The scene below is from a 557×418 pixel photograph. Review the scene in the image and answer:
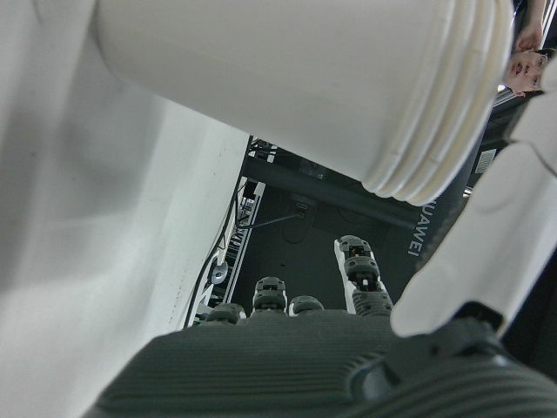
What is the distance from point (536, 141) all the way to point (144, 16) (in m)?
0.14

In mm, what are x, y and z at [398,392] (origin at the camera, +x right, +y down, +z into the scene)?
(24, 36, 80)

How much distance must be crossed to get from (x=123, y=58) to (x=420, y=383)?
161mm

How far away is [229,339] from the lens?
10.8 centimetres

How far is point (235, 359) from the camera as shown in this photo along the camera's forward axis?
0.10 m

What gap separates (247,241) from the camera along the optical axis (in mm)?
719

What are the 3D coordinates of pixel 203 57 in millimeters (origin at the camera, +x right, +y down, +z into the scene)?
(-29, -58, 153)

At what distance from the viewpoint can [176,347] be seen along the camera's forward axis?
4.16 inches

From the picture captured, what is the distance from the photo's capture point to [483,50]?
138 mm

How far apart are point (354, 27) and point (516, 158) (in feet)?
0.25

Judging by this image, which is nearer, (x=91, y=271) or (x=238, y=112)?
(x=238, y=112)

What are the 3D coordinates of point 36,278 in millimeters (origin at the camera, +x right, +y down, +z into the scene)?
(-111, 30, 183)

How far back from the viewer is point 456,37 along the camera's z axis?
13.5 cm

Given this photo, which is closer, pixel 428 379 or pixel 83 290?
pixel 428 379

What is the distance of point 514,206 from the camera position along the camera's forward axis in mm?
89

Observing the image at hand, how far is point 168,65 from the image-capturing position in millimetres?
160

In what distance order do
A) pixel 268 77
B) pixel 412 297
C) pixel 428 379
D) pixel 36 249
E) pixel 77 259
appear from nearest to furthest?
1. pixel 428 379
2. pixel 412 297
3. pixel 268 77
4. pixel 36 249
5. pixel 77 259

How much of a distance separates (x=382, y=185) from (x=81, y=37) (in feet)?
0.44

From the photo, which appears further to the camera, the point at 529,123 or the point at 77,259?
the point at 77,259

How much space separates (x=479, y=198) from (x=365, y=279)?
139 mm

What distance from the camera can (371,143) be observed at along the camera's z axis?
155mm

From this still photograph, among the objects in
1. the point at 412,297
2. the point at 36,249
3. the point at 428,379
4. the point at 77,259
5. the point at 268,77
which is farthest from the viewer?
the point at 77,259

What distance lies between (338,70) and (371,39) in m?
0.01
